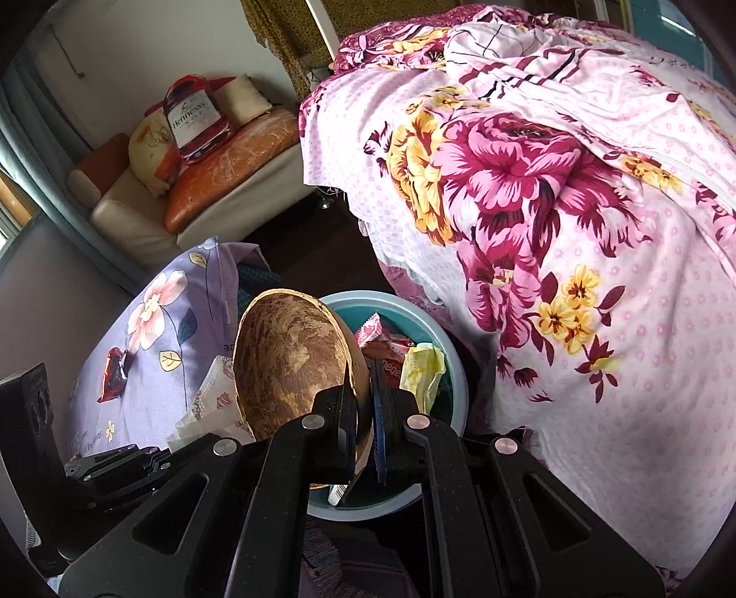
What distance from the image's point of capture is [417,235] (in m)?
0.285

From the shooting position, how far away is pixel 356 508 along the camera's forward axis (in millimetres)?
192

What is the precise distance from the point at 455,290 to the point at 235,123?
1.229 meters

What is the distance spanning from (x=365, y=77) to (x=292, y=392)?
1.542 feet

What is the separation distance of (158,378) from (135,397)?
0.223ft

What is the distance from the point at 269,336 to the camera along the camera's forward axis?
0.157 m

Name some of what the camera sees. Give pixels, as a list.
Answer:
- red wrapper [112,372]

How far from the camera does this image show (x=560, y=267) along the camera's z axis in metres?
0.137

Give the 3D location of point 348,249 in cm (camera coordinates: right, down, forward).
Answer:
(-5.5, -17.6, 103.0)

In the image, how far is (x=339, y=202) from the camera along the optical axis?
1.177m

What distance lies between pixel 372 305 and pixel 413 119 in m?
0.197

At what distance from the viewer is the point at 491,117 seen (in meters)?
0.198

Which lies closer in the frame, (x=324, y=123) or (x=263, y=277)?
(x=324, y=123)

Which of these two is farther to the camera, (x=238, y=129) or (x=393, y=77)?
(x=238, y=129)

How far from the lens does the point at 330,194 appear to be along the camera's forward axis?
1166 millimetres

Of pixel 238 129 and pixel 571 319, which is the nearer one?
pixel 571 319

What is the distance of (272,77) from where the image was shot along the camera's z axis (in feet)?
3.635

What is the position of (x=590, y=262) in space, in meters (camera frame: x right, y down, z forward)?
(0.127, -0.019, 0.120)
